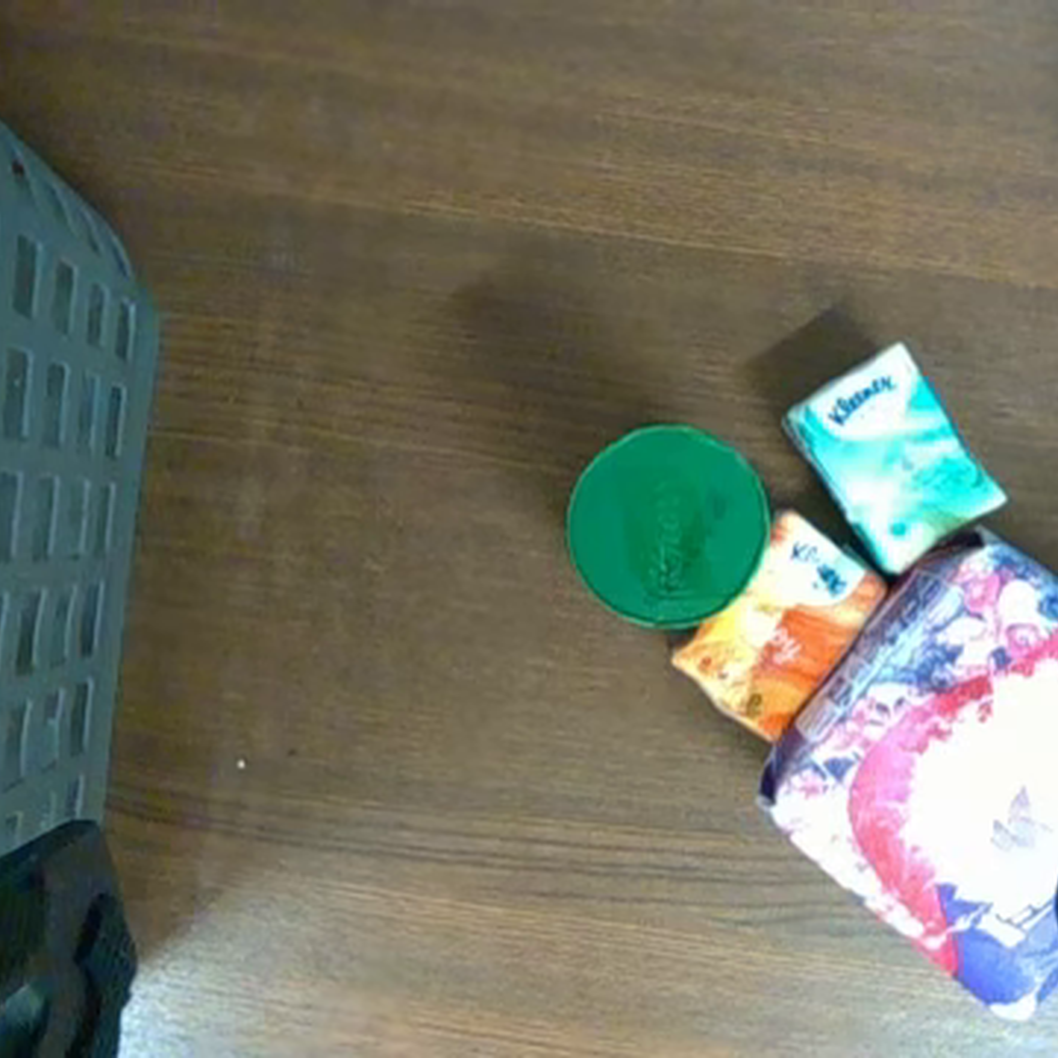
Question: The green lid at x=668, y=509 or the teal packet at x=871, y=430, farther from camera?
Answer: It's the teal packet.

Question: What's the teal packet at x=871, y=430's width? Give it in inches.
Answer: Roughly 2.0 in.

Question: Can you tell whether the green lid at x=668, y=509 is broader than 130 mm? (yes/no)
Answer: No.

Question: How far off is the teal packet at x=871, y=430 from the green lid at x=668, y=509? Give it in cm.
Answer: Around 10.0 cm.

